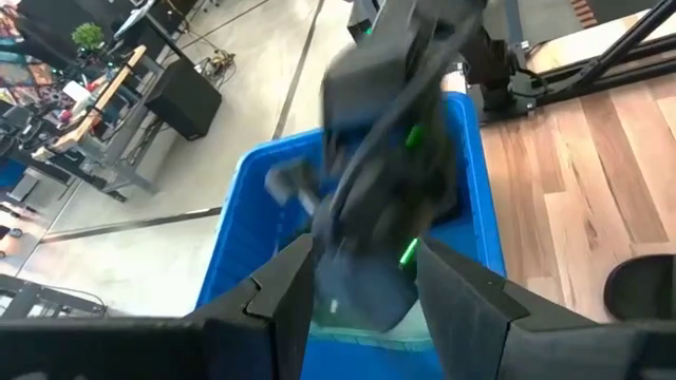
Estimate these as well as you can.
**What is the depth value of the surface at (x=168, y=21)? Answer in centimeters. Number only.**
481.8

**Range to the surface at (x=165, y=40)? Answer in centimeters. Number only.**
425.1

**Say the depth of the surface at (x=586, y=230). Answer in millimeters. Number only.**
512

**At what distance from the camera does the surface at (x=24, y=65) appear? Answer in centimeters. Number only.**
352.5

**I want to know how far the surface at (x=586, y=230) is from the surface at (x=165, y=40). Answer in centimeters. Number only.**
494.8

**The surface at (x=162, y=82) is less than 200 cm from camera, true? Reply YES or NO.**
NO

